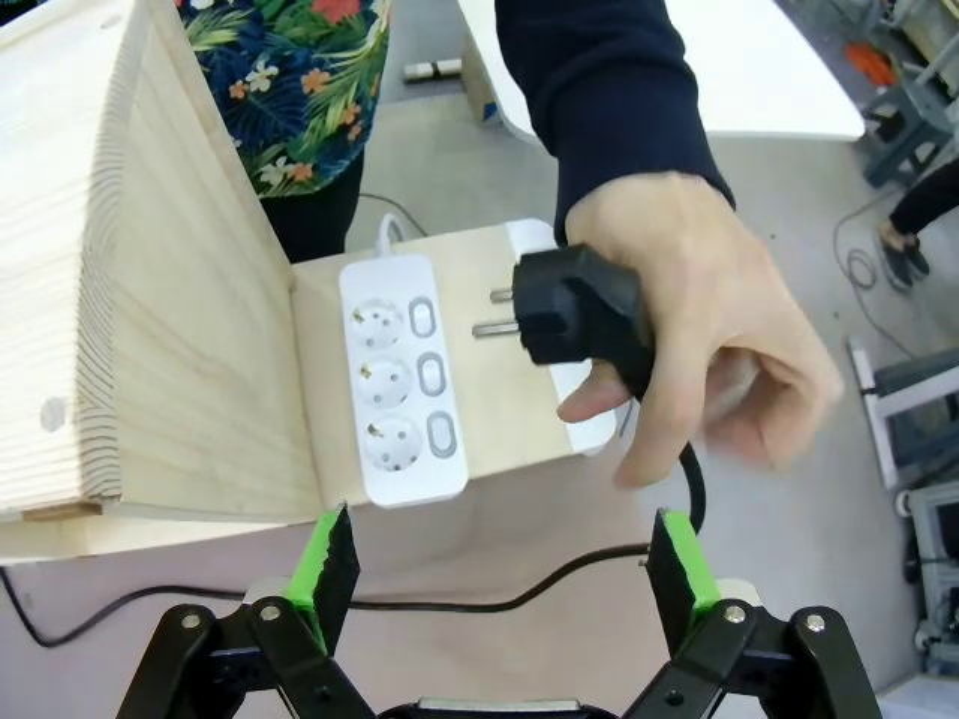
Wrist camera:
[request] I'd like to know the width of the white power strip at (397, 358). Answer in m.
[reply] 0.071 meters
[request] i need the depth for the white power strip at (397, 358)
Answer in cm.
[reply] 36.5 centimeters
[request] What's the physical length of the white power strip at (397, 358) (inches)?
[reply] 6.9 inches
